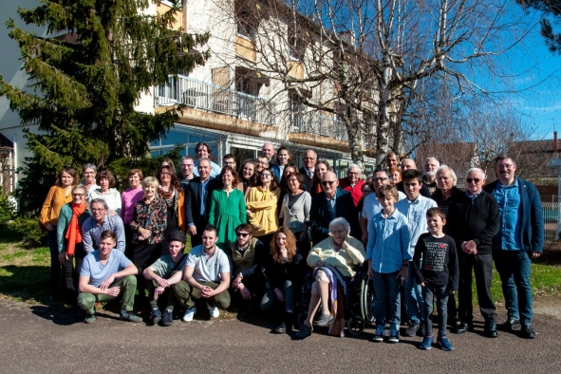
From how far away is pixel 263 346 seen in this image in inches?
196

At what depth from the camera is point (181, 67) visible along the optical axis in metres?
10.9

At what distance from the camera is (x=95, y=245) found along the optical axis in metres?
6.34

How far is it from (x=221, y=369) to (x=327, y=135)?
42.0ft

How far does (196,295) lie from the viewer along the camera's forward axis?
5.89 metres

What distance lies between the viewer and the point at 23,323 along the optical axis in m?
5.81

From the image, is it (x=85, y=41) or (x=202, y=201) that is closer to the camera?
(x=202, y=201)

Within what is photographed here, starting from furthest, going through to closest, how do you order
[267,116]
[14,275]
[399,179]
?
[267,116] > [14,275] > [399,179]

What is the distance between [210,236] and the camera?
590 cm

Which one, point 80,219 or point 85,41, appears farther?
point 85,41

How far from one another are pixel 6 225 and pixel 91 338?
33.0 feet

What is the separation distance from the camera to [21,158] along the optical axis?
17.7 metres

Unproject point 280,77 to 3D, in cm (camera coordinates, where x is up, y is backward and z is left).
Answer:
(279, -1187, 0)

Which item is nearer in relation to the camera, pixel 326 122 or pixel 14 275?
pixel 14 275

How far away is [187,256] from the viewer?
6139 mm

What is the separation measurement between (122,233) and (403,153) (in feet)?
28.6

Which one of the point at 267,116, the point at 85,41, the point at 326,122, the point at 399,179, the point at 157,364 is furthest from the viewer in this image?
the point at 326,122

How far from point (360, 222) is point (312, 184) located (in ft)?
3.65

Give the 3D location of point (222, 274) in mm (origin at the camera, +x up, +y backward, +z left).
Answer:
(-1124, -5977, 741)

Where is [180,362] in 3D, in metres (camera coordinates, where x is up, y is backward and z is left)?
(-1.71, -4.55, 0.97)

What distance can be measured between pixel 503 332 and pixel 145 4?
1010 centimetres

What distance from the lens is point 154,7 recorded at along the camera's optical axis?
54.9 feet

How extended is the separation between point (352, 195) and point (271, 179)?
1194 mm
